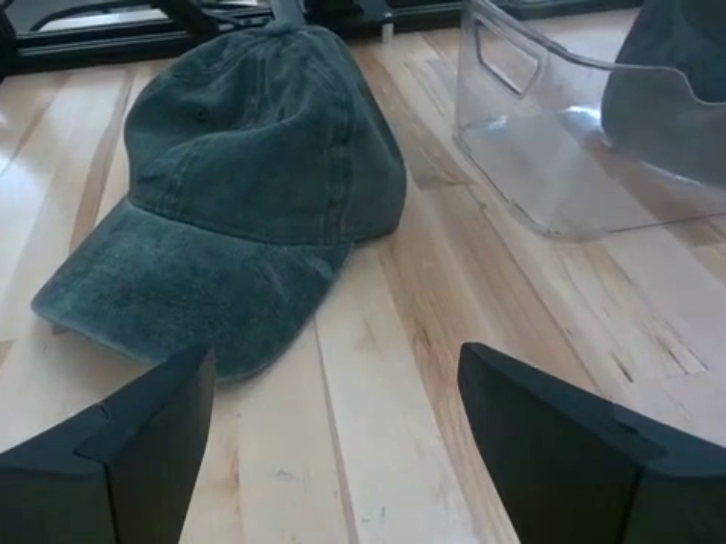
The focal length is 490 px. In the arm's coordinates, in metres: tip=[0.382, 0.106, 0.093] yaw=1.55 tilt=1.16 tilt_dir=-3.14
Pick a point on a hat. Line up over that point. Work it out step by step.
Hat: at (269, 174)
Spot straight below the gripper: (330, 531)
Offset right in the picture ~ -0.024 m
Offset up in the picture ~ 0.151 m
Picture right, in the arm's axes = (cos(yaw), sin(yaw)) = (cos(1.55), sin(1.55)) = (0.021, 1.000)
Picture up, in the arm's axes = (-sin(yaw), cos(yaw)) = (-1.000, 0.021)
Move = offset right * picture right + offset up * picture up = -0.024 * (0.021, 1.000) + 0.151 * (-1.000, 0.021) = (-0.152, -0.021) m
New position = tip + move = (0.382, 0.106) + (-0.152, -0.021) = (0.230, 0.085) m
Length of the move = sqrt((-0.152)**2 + (-0.021)**2) = 0.153 m
Lined up before the move (within 0.02 m)? 0.153 >= 0.02, so no
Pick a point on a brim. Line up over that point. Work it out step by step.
Brim: at (165, 286)
Spot straight below the gripper: (330, 531)
Offset right in the picture ~ -0.072 m
Offset up in the picture ~ 0.096 m
Picture right, in the arm's axes = (cos(yaw), sin(yaw)) = (cos(1.55), sin(1.55)) = (0.021, 1.000)
Picture up, in the arm's axes = (-sin(yaw), cos(yaw)) = (-1.000, 0.021)
Move = offset right * picture right + offset up * picture up = -0.072 * (0.021, 1.000) + 0.096 * (-1.000, 0.021) = (-0.098, -0.070) m
New position = tip + move = (0.382, 0.106) + (-0.098, -0.070) = (0.284, 0.036) m
Length of the move = sqrt((-0.098)**2 + (-0.070)**2) = 0.120 m
Lined up before the move (within 0.02 m)? 0.120 >= 0.02, so no
